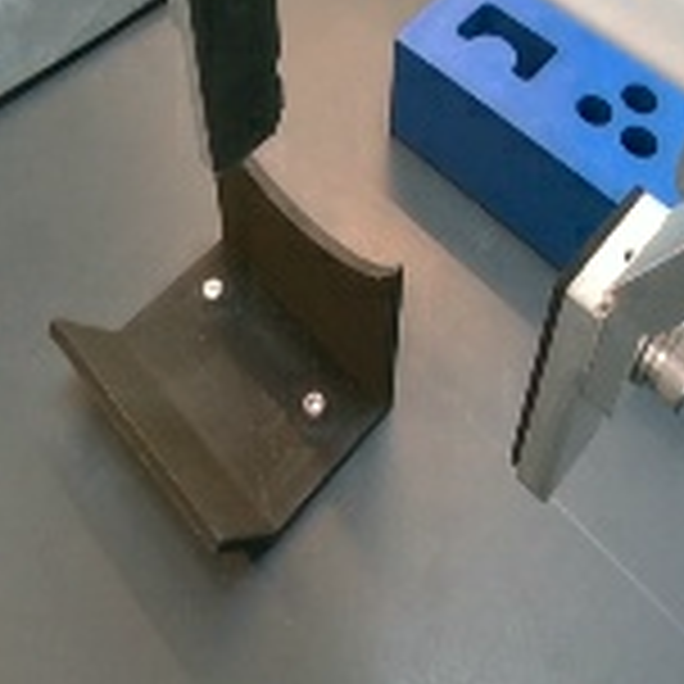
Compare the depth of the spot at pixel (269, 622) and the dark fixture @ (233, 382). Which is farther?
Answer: dark fixture @ (233, 382)
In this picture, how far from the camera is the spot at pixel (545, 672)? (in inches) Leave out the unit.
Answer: 11.1
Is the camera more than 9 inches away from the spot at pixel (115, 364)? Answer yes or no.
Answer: yes
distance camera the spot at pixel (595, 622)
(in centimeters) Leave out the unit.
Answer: 29.3
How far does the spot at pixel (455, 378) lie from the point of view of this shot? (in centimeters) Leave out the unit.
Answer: 35.2
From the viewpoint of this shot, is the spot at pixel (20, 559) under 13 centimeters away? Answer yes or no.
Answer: no
